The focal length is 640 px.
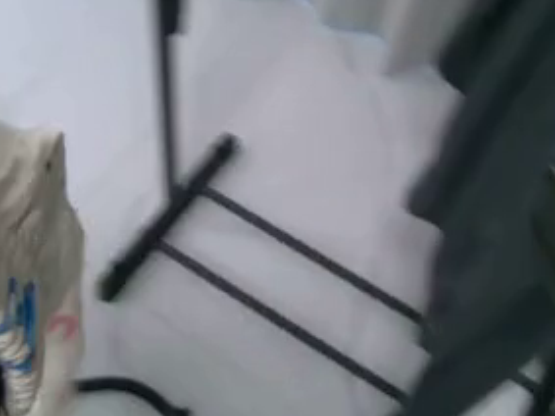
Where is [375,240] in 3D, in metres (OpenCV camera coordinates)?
(0.186, 0.062, 1.222)

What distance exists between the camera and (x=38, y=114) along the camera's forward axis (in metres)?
1.26

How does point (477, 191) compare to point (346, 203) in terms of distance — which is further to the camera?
point (346, 203)

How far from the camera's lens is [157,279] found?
3.661 ft

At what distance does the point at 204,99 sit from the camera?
134.0cm

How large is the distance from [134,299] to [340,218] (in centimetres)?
42.1

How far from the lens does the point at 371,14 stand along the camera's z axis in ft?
4.74

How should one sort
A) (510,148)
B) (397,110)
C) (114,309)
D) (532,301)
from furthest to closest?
(397,110), (114,309), (510,148), (532,301)

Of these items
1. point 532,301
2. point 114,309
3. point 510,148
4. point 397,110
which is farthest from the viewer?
point 397,110

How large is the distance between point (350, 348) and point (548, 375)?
13.66 inches

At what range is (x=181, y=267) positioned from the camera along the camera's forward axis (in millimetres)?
1132

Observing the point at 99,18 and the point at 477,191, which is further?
the point at 99,18

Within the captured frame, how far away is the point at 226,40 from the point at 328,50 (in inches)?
9.23

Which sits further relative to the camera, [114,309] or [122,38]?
[122,38]

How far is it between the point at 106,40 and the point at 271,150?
17.94 inches

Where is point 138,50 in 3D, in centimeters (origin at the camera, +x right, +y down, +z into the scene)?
(-30.8, -34.9, 137.8)

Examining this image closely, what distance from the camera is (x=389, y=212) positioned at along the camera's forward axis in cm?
125.7

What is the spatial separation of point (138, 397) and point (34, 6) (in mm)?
924

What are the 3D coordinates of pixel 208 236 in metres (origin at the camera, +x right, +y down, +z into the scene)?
(-0.129, 0.053, 1.172)

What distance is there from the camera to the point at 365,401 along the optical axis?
3.466 ft

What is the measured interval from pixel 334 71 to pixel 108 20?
52.4 cm

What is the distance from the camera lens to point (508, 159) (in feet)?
2.00

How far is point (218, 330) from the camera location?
108.1 centimetres
